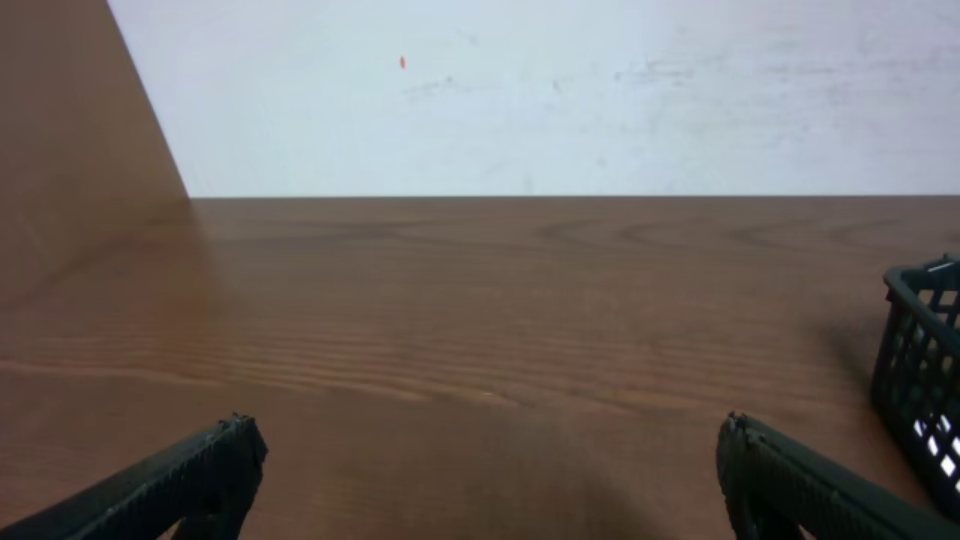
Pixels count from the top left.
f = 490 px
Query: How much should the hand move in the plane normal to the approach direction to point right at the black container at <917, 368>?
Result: Shift 23.1 centimetres to the right and 8.7 centimetres down.
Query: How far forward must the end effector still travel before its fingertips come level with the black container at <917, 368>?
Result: Around 13.7 centimetres forward.
